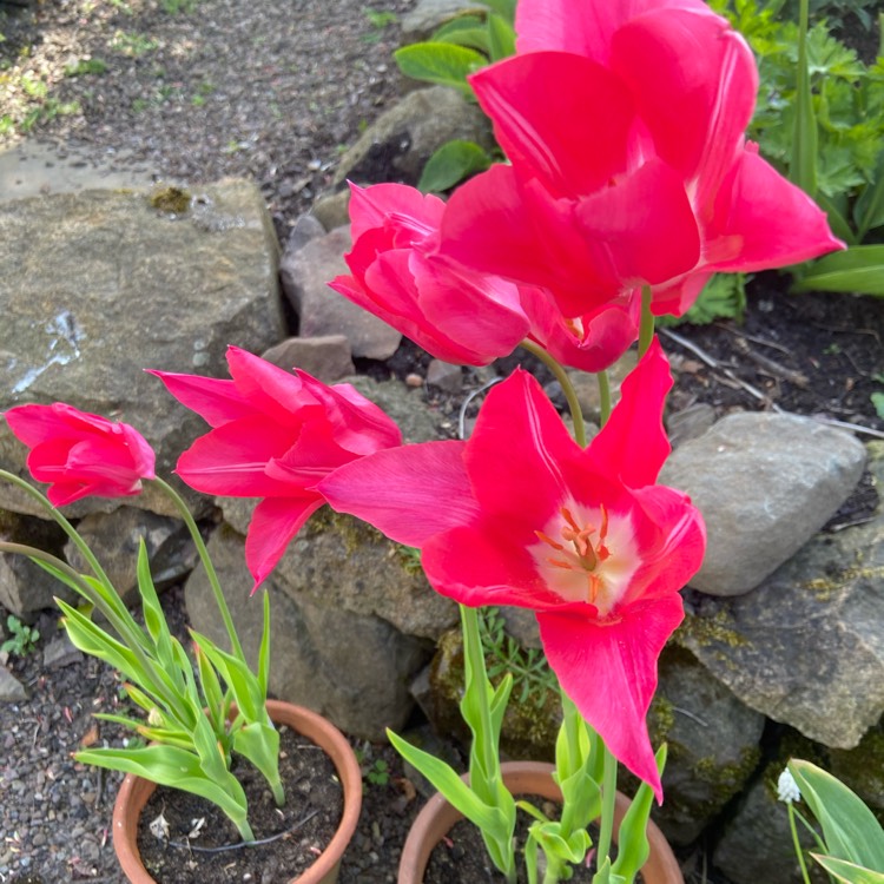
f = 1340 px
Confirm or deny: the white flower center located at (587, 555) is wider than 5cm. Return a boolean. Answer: false
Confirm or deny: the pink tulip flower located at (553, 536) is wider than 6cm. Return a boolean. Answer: true
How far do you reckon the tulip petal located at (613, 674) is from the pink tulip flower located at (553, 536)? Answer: 6.6cm
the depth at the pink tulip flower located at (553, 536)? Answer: 43.4cm
